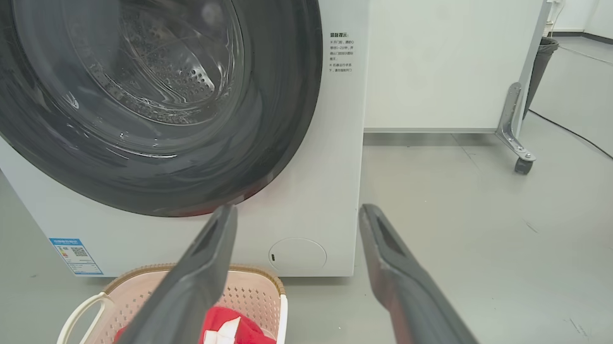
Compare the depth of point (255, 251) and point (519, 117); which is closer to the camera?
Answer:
The closer one is point (255, 251).
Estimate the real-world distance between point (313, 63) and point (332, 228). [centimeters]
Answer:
Approximately 27.7 cm.
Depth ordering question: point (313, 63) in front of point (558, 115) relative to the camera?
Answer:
Yes.
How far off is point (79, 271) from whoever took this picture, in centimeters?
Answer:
Somewhere near 61.6 cm.
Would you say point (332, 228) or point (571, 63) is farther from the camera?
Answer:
Point (571, 63) is farther.
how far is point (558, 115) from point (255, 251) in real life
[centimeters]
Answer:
Approximately 142.9 cm.
